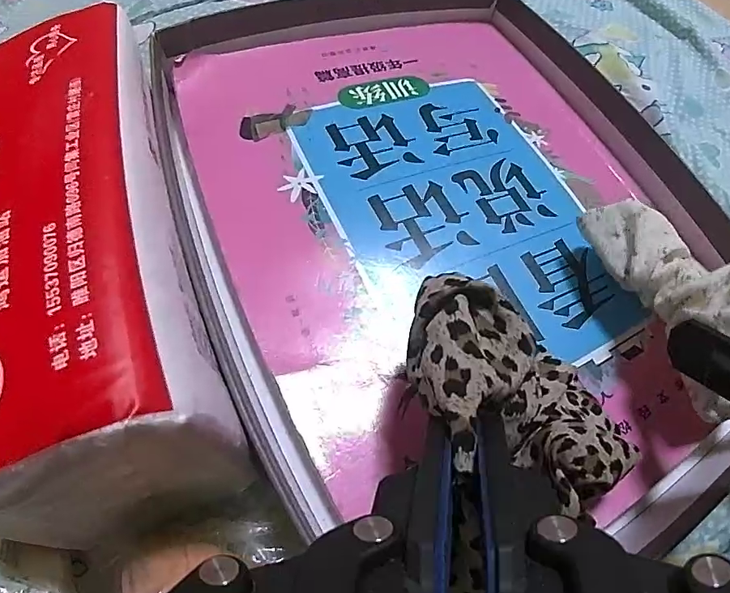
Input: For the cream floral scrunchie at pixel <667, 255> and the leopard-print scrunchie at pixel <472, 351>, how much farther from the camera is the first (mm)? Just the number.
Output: 45
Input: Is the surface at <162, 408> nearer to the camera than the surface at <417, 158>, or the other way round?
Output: surface at <162, 408>
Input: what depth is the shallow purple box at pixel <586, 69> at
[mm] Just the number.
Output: 246
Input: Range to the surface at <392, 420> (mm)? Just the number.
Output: 167
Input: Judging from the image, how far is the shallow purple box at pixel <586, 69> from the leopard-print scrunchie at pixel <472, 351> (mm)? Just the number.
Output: 217
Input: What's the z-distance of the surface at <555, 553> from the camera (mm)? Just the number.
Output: 67
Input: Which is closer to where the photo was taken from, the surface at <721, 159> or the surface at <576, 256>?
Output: surface at <576, 256>
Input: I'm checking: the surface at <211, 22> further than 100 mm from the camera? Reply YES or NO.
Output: YES
